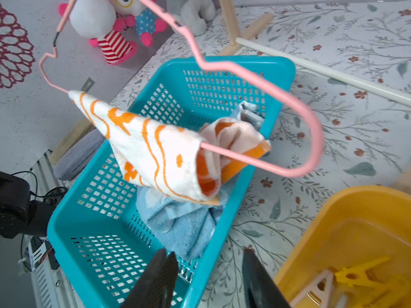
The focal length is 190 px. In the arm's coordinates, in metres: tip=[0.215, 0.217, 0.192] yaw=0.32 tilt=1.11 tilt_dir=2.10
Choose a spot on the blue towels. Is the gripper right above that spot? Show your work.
Blue towels: at (185, 225)
Where the gripper would land: (261, 279)
Error right in the picture ≈ -0.090 m
Error up in the picture ≈ 0.060 m
Picture right, in the arm's axes = (cos(yaw), sin(yaw)) = (cos(0.32), sin(0.32)) = (0.949, 0.315)
Picture up, in the arm's axes = (-sin(yaw), cos(yaw)) = (-0.315, 0.949)
Move = error right × picture right + error up × picture up = -0.090 × (0.949, 0.315) + 0.060 × (-0.315, 0.949) = (-0.104, 0.029) m
Target = tip + move = (0.215, 0.217) + (-0.104, 0.029) = (0.111, 0.246) m
Distance to move = √((-0.104)² + 0.029²) = 0.108 m
Lined up (within 0.02 m)? 0.108 ≥ 0.02, so no
